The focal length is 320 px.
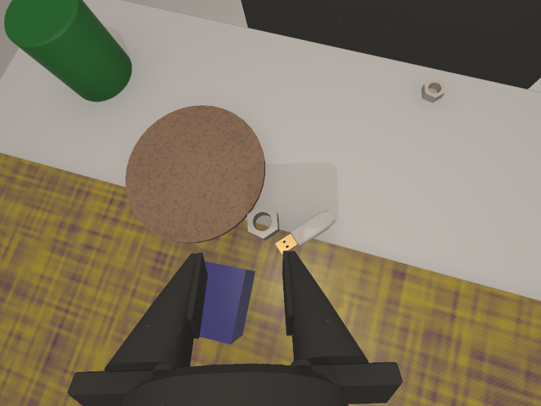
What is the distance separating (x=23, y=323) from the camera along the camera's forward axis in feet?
0.72

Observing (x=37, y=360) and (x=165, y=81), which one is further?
(x=165, y=81)

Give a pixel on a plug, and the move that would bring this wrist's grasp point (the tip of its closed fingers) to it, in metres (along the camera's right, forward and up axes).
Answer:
[306,231], offset (0.033, 0.068, 0.007)

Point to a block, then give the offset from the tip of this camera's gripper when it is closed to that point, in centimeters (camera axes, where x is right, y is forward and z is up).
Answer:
(225, 302), offset (-1.4, 4.6, -3.0)

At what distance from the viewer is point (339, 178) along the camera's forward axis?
0.715 feet

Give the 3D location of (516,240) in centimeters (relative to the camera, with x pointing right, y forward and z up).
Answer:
(14.9, 19.5, -2.3)

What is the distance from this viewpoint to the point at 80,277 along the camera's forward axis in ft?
0.73

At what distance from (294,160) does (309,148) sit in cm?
1.4

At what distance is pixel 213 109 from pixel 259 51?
0.203 ft

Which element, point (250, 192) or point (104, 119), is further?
point (104, 119)

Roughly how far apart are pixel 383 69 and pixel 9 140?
30.0 cm

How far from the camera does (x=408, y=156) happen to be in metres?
0.22

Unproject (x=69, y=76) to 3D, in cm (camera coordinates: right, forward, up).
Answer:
(-14.1, 22.5, 8.9)

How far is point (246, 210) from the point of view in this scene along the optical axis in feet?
0.70

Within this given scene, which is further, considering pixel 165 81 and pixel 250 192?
pixel 165 81

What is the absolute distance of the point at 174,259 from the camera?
8.52 inches

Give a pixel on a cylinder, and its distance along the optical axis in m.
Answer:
(70, 45), 0.205 m

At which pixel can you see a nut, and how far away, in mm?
(258, 214), 209 mm

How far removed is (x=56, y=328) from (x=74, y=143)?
136mm

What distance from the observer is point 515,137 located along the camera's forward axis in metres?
0.21

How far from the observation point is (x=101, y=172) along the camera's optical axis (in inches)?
9.57

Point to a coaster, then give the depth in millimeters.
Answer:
(195, 174), 225 millimeters
